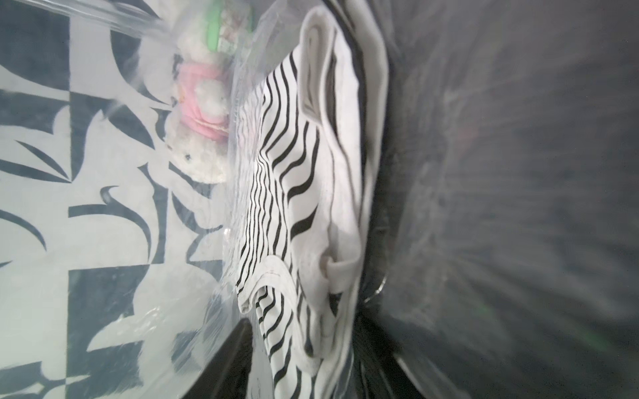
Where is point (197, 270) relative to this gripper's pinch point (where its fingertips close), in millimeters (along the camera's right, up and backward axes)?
(-279, -109, -451)

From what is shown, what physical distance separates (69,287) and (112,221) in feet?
0.46

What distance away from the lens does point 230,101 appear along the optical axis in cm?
33.6

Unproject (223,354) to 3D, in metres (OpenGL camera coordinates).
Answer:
(-0.029, -0.048, -0.075)

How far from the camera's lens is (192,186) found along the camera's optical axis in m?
0.53

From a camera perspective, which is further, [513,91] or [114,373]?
[114,373]

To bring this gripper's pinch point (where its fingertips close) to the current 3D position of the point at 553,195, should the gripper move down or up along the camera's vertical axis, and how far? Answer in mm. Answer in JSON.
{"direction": "up", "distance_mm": 52}

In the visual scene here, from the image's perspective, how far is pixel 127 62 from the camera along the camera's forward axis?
1.495 ft

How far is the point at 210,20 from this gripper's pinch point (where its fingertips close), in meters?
0.36

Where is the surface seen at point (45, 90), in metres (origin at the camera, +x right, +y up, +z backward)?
(-0.492, 0.190, -0.413)

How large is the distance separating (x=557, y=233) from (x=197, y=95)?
402 mm

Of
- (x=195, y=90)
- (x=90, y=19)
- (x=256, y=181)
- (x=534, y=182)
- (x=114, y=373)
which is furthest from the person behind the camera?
(x=114, y=373)

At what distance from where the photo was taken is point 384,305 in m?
0.08

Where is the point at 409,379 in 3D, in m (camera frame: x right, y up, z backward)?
(0.029, -0.049, -0.065)

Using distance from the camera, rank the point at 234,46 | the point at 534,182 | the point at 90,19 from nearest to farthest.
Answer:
the point at 534,182 → the point at 234,46 → the point at 90,19

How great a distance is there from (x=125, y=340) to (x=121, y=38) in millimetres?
592

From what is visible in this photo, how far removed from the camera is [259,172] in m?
0.20

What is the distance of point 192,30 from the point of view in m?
0.31

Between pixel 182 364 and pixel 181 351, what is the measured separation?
0.104 feet

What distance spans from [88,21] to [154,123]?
19.1cm

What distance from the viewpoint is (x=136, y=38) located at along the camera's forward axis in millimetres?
455

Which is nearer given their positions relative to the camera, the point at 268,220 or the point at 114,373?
the point at 268,220

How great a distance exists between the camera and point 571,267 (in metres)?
0.04

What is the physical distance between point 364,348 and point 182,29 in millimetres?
423

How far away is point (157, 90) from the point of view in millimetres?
481

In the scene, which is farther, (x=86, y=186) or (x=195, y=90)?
(x=86, y=186)

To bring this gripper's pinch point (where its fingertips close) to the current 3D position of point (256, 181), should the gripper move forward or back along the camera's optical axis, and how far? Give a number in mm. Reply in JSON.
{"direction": "forward", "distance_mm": 124}
